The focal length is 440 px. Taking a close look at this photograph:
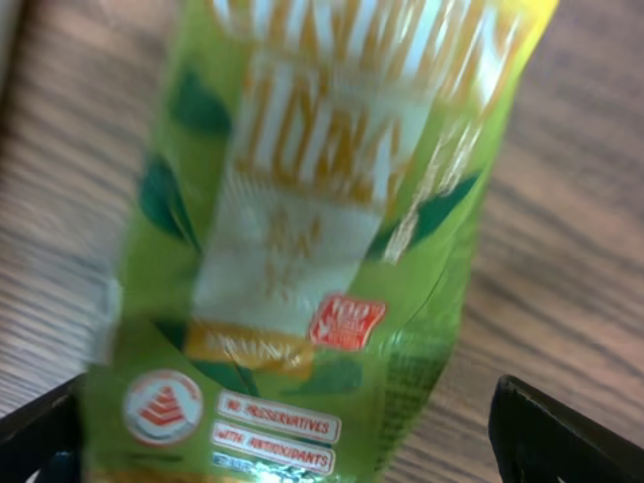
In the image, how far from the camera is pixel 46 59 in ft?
0.32

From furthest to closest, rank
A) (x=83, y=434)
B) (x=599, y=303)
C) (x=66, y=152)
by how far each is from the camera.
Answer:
(x=599, y=303) > (x=66, y=152) > (x=83, y=434)

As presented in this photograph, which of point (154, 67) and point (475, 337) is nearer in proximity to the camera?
point (154, 67)

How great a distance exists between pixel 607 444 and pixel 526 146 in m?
0.07

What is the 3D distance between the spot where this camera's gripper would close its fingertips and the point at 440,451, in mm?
66

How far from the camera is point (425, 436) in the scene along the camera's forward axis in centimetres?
13.4

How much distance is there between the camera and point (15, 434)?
0.06 m

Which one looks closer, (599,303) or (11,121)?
(11,121)

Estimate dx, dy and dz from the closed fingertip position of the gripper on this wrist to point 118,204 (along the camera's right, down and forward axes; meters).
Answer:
(-0.046, -0.044, 0.013)

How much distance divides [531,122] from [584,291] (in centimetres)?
4.9

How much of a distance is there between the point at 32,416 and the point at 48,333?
0.05 metres

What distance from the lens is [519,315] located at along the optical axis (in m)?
0.12

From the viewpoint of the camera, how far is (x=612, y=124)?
0.11m

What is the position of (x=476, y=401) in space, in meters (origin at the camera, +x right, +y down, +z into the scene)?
(0.045, 0.047, 0.131)

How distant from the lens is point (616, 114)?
109mm

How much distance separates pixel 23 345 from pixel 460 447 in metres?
0.13

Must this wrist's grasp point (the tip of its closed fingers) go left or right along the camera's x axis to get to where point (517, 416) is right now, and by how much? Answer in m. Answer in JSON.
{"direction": "right", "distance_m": 0.044}

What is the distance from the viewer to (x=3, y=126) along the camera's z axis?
10.0 cm

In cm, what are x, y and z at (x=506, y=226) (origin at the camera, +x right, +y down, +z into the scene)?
(4.8, -0.4, 11.6)

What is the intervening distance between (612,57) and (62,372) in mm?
164

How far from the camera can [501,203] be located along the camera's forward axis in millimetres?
114

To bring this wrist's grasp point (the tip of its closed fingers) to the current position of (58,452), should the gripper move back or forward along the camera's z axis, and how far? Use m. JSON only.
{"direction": "back", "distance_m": 0.019}

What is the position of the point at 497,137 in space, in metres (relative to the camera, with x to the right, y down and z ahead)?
(0.042, -0.025, 0.108)

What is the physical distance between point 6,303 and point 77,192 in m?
0.04

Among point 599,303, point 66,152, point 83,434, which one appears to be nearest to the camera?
point 83,434

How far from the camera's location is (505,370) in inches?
5.05
